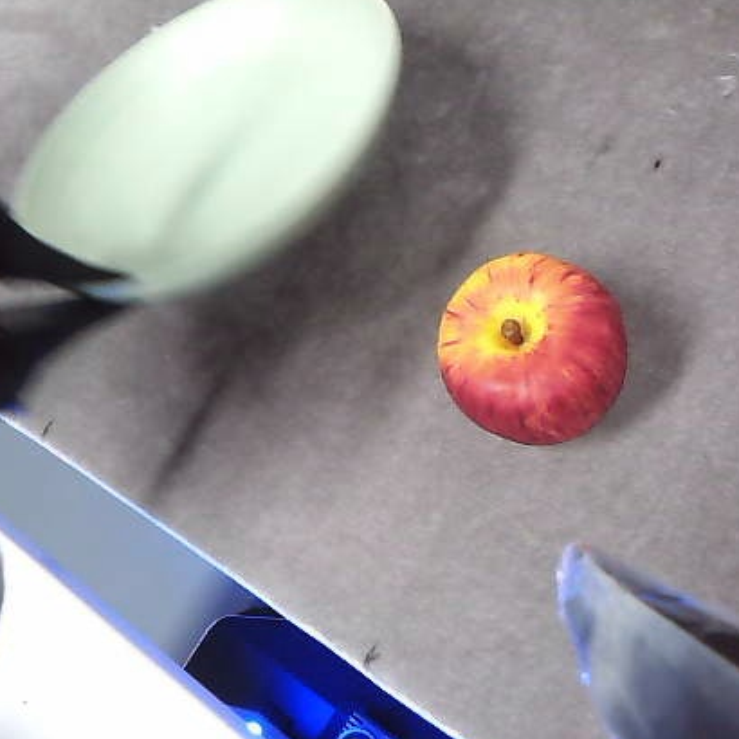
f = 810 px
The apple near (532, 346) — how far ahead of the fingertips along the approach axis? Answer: roughly 16.8 centimetres
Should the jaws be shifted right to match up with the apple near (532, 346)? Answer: yes
